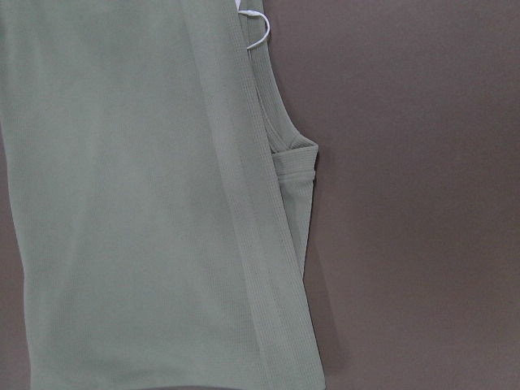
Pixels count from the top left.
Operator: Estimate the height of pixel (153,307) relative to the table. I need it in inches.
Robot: 0.0 inches.
